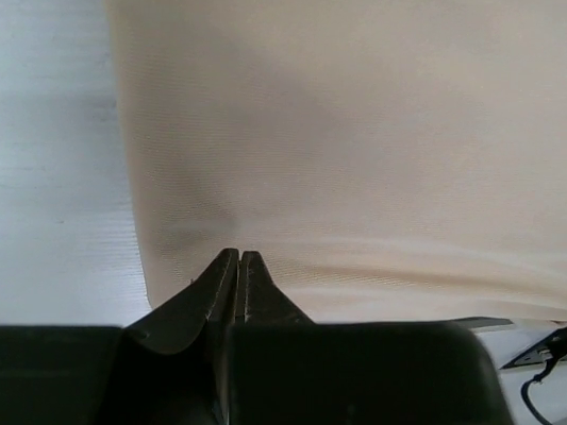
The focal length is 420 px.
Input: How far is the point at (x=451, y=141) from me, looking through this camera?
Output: Roughly 7.0 inches from the viewpoint.
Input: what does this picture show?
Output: it's a close view from a gripper looking down at a piece of cloth laid out on a light surface.
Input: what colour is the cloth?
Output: beige or light tan
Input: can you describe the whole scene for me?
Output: a large piece of plain cloth is spread over a pale surface, with a few soft folds near its lower edge. dark gripper jaws reach in from the bottom of the view. in the lower right corner there's a dark object with a thin black cord or cable.
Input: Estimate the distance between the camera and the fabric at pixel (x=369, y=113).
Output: About 6.2 inches from the camera.
